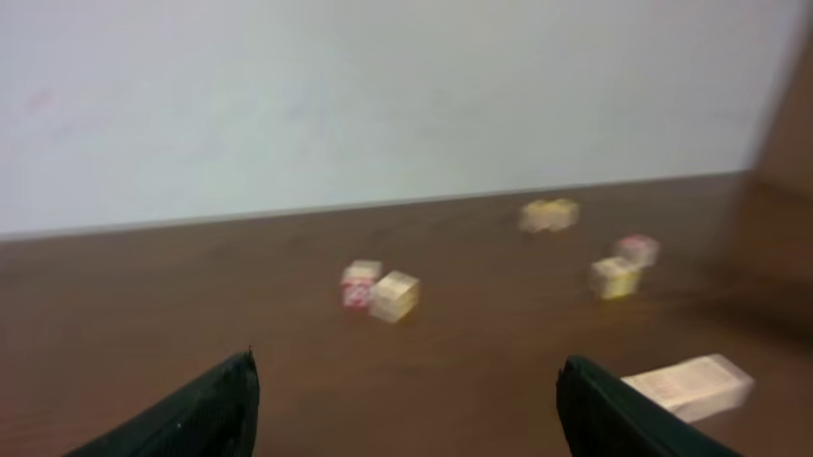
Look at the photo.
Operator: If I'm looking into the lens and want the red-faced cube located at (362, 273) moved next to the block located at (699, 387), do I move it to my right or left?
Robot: left
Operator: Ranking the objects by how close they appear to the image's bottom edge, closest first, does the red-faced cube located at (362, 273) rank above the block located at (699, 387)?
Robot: no
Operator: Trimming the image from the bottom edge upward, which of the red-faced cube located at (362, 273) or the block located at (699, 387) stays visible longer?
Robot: the red-faced cube
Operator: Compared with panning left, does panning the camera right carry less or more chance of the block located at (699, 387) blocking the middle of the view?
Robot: more
